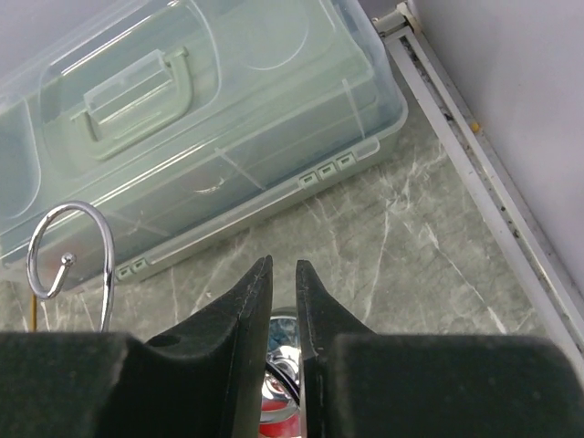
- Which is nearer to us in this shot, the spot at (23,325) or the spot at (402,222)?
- the spot at (402,222)
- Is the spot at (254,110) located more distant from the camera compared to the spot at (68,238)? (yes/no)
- no
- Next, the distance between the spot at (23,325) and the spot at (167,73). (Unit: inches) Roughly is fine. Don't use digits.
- nineteen inches
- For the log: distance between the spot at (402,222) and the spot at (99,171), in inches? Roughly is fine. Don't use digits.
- thirteen inches
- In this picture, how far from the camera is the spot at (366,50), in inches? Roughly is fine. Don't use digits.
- twelve inches
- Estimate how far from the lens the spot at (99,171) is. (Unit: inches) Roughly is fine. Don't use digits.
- thirteen inches
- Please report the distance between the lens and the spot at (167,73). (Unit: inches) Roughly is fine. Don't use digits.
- thirteen inches
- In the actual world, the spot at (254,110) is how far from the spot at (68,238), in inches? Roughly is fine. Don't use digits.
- eight inches
